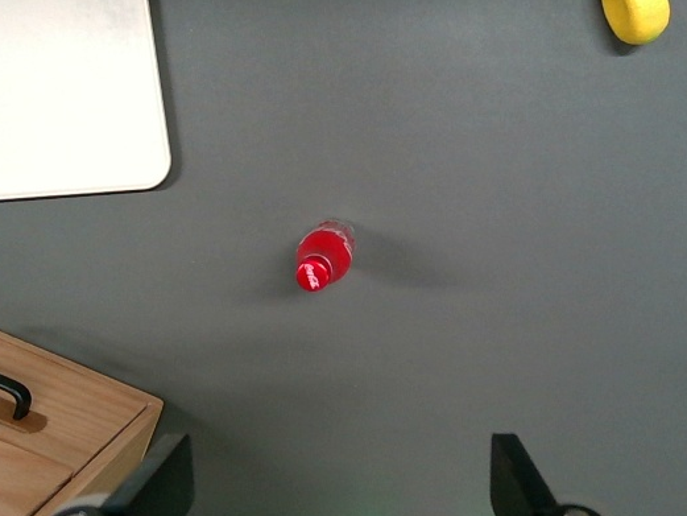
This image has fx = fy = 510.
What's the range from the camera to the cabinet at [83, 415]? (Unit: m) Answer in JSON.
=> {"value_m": 0.577}
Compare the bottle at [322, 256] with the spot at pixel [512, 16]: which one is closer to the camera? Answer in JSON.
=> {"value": "bottle at [322, 256]"}
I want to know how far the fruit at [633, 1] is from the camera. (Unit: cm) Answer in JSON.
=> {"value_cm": 49.4}
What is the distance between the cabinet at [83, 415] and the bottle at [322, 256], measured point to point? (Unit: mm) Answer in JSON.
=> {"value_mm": 353}
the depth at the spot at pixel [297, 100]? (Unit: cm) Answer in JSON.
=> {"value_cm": 57.8}
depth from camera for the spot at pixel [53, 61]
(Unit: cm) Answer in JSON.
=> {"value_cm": 58.6}
